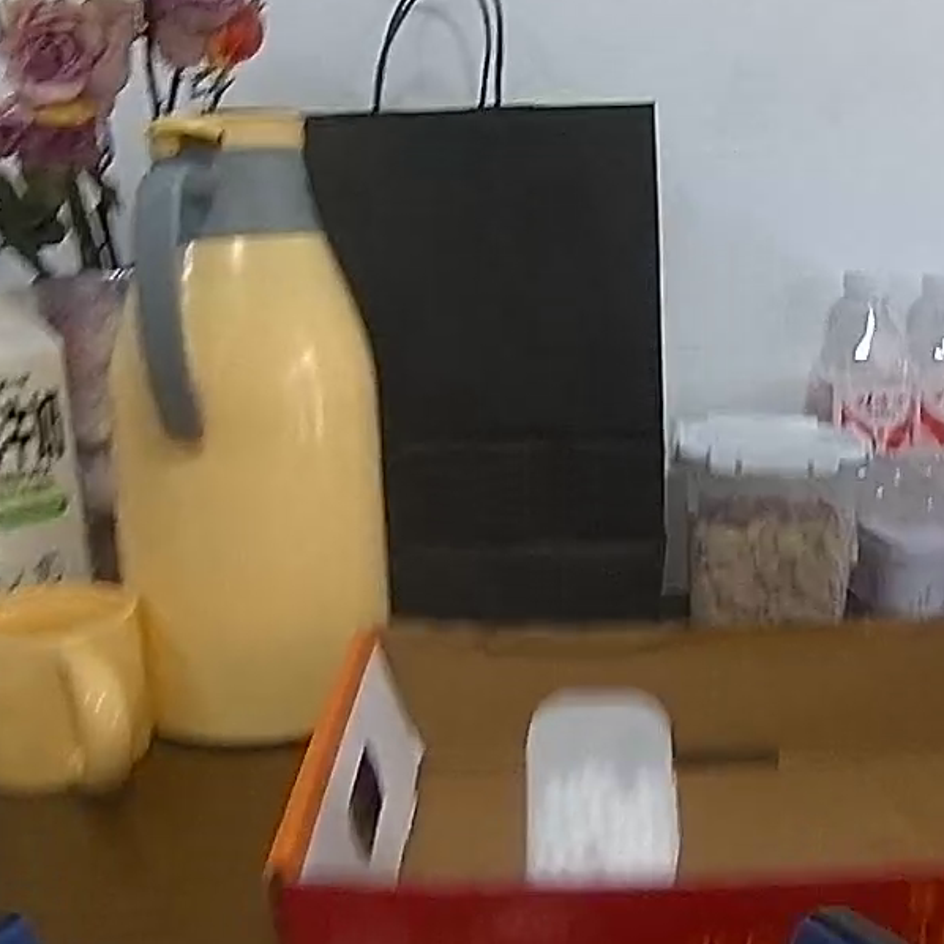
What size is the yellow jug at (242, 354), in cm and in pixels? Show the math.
True size ≈ 31.1 cm
Opposite edges: (230, 113), (262, 742)
Apparent size = √((262 - 230)² + (742 - 113)²) = 630 px
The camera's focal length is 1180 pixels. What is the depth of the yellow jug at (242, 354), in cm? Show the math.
Distance = focal length × true size / apparent size = 1180 × 31.1 / 630 = 58.3 cm
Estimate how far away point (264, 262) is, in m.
0.543
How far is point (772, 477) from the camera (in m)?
0.669
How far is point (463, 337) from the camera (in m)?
0.679
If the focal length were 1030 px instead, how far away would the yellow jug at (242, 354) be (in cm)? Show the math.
Distance = focal length × true size / apparent size = 1030 × 31.1 / 630 = 50.8 cm
